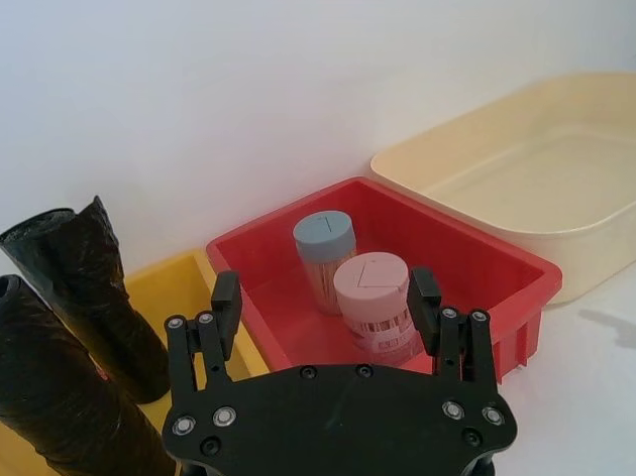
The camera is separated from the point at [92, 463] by twenty centimetres.
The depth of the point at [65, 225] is twenty-five centimetres.
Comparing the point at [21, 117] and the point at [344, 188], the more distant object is the point at [344, 188].
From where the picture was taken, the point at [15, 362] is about sixteen centimetres away.
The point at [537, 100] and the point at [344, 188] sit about thirty-five centimetres from each other.
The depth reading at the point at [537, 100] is fifty-eight centimetres.
